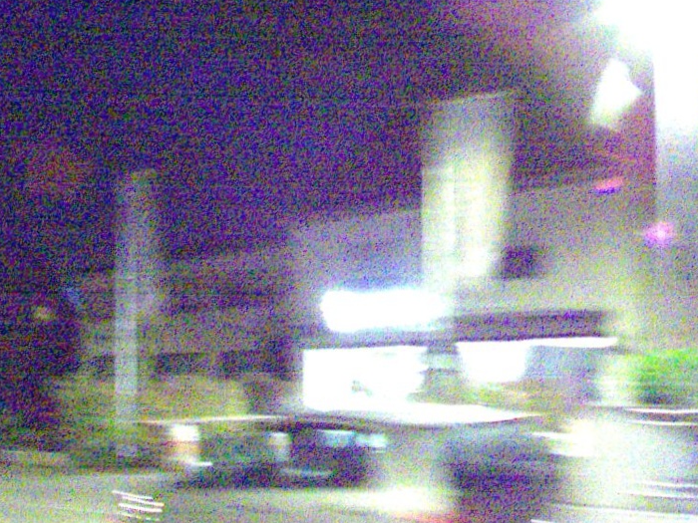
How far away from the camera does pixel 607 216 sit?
19.1m

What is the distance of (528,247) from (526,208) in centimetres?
79

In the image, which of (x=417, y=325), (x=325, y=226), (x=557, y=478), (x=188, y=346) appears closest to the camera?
(x=557, y=478)

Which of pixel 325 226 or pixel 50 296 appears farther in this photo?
pixel 50 296

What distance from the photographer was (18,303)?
5748cm

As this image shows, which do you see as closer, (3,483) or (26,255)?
(3,483)

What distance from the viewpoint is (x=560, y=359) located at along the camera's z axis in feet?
170

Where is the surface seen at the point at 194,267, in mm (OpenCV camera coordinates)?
(-5000, 260, 35384)

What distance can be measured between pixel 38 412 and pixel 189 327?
49.7 feet

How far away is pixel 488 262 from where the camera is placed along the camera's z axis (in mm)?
14651

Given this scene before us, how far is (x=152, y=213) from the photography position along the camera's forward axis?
21352 mm

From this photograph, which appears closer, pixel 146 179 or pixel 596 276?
pixel 596 276

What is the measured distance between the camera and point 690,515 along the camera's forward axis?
1069 centimetres

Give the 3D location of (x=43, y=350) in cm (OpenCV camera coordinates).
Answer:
(-1648, 498, 5895)

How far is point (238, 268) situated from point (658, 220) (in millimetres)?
16991

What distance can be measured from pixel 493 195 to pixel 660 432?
4.54 metres

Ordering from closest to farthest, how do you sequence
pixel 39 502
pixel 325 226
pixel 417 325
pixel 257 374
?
pixel 39 502 → pixel 417 325 → pixel 325 226 → pixel 257 374

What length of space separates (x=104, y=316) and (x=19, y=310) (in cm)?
1963

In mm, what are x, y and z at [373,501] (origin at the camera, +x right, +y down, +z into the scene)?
(147, 1395, 5932)

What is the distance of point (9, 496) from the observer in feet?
52.8

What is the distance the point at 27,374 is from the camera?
57.4 metres

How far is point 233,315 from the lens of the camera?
33607 mm

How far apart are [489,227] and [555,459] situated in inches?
339
